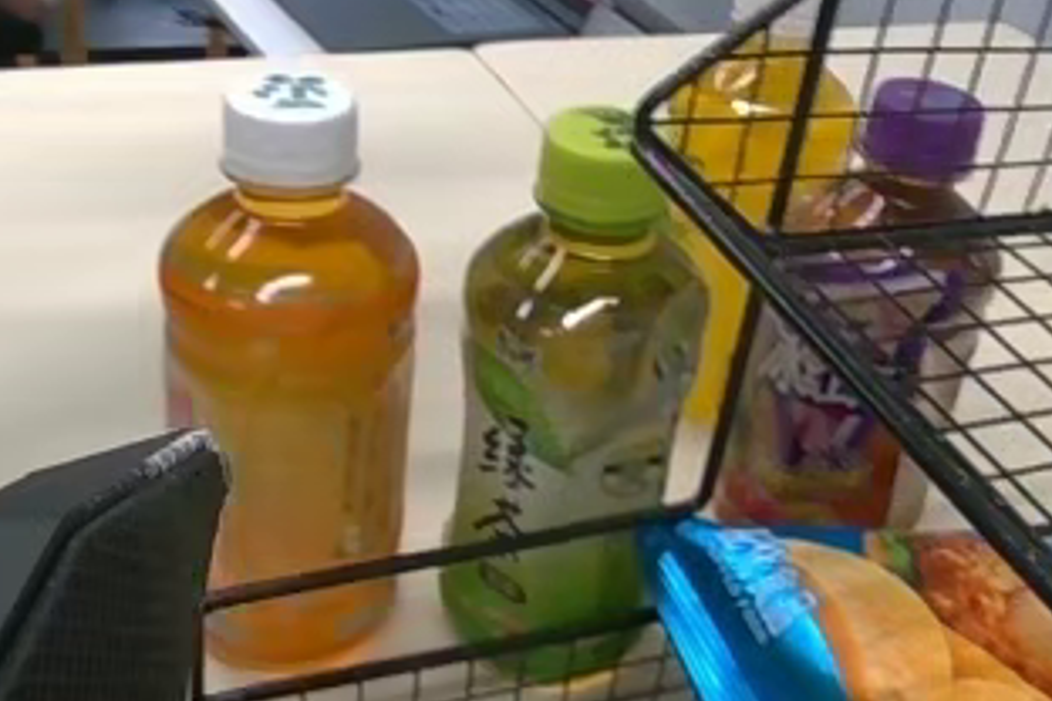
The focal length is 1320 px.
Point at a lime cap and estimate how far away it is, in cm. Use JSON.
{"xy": [595, 190], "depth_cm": 29.0}
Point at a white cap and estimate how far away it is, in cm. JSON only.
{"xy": [288, 123], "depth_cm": 27.7}
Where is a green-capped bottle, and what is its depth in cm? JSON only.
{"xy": [581, 294], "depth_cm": 30.0}
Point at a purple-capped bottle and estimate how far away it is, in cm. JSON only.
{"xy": [814, 460], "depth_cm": 36.4}
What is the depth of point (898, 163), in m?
0.336
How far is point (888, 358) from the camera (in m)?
0.343
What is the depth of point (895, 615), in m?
0.267
